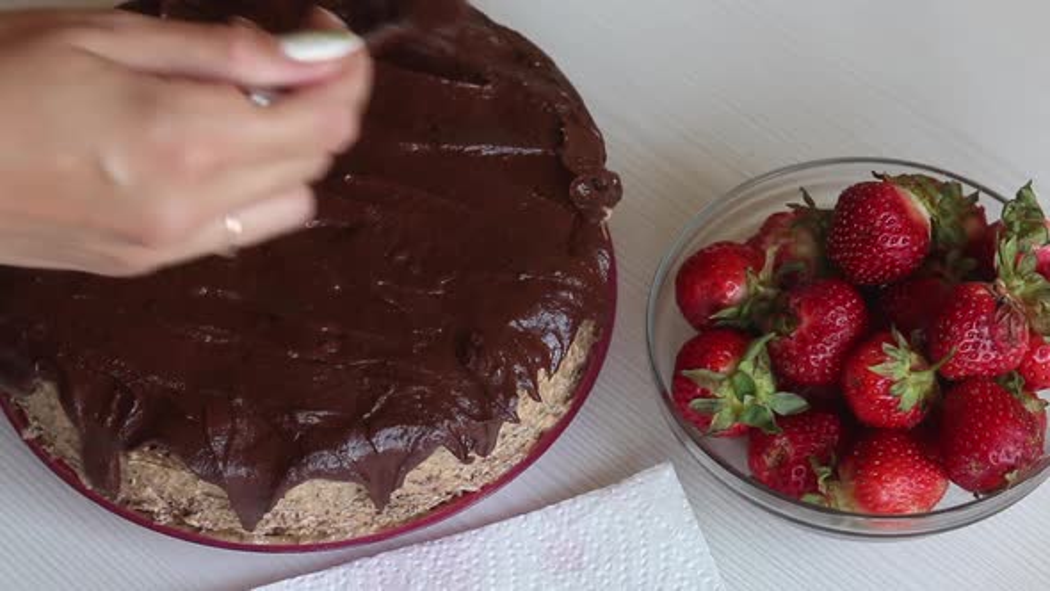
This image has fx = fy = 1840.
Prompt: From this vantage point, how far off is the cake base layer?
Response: 61.7 centimetres

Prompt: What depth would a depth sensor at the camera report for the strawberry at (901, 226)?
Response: 61.7 centimetres

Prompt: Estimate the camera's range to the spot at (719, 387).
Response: 61.2 centimetres

